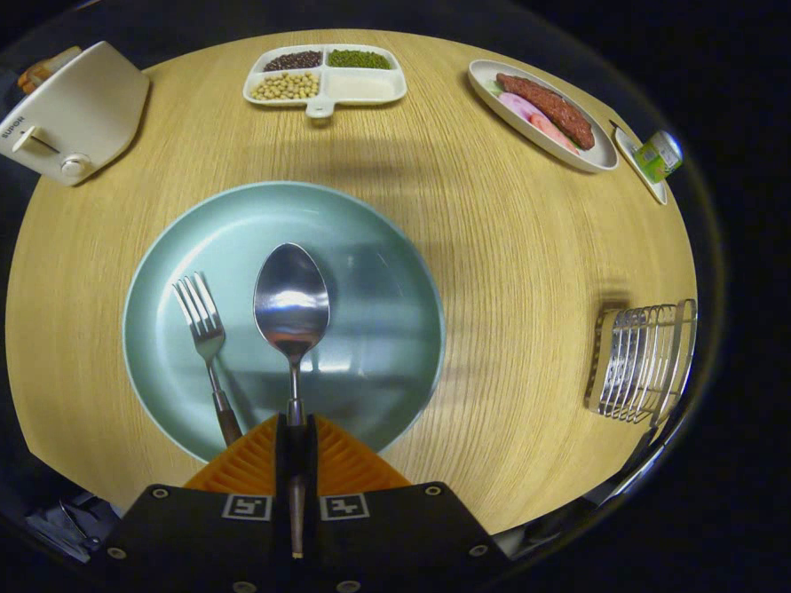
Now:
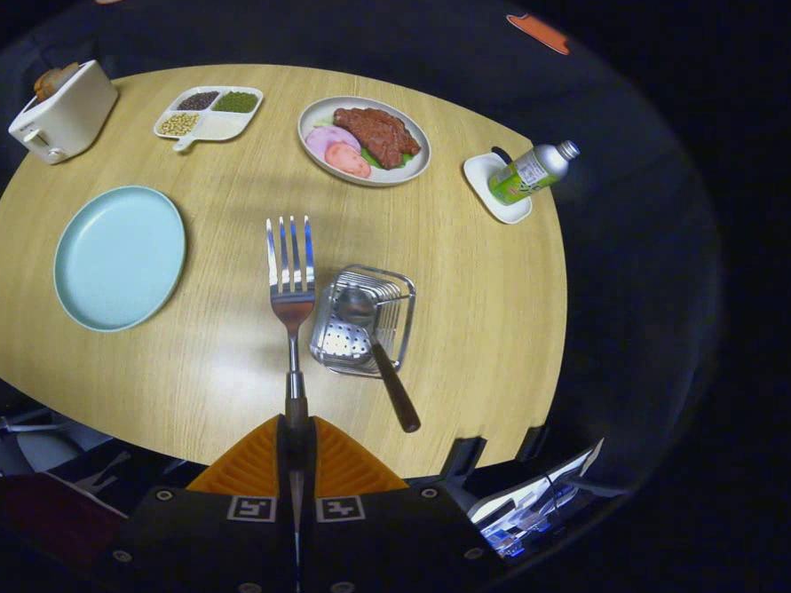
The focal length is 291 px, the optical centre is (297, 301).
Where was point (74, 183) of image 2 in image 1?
[119, 204]
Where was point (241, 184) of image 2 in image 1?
[456, 170]
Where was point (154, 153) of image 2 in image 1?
[260, 133]
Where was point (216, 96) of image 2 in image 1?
[318, 54]
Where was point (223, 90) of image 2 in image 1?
[323, 49]
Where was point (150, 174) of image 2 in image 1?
[270, 164]
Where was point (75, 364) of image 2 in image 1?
hidden
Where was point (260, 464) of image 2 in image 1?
on the gripper
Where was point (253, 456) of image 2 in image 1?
on the gripper
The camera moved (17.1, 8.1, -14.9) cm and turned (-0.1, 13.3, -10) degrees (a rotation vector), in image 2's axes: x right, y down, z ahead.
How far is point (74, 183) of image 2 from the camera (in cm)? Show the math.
In image 1: (119, 204)
Lens distortion: too large to triangulate
Depth ~ 33.9 cm
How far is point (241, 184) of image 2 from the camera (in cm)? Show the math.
In image 1: (456, 170)
Lens distortion: too large to triangulate
Depth ~ 35.5 cm
